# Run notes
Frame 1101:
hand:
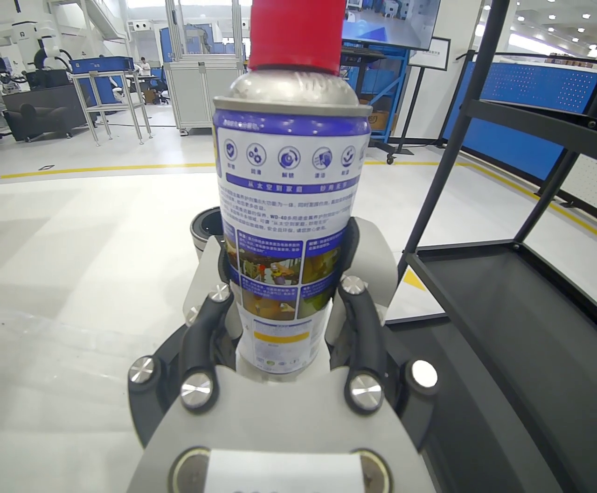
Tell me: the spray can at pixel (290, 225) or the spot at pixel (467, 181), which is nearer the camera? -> the spray can at pixel (290, 225)
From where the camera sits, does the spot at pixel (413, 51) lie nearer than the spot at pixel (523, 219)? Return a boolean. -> false
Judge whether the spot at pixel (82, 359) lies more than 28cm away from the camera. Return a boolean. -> false
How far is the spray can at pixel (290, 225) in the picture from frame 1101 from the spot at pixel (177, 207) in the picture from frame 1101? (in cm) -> 28.0cm
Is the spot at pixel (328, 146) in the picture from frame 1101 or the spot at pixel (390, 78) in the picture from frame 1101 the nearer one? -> the spot at pixel (328, 146) in the picture from frame 1101
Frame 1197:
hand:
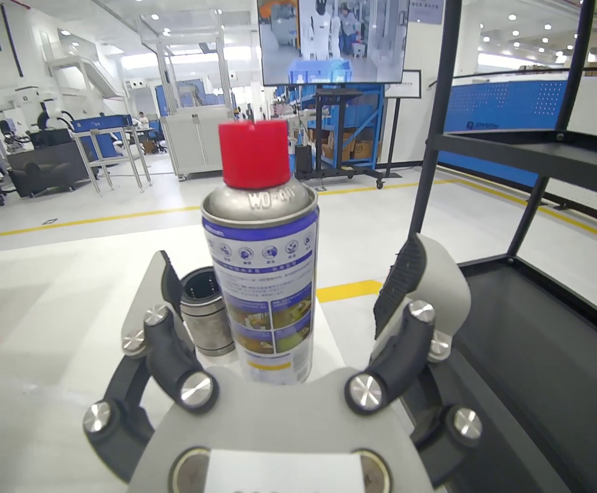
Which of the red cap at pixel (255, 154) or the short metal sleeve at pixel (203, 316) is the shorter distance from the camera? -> the red cap
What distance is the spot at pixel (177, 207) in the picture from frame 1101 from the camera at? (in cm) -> 31.2cm
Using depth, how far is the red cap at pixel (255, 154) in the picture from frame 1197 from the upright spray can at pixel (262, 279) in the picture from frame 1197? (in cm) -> 6.1cm
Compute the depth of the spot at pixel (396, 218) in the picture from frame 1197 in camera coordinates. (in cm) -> 174.1cm
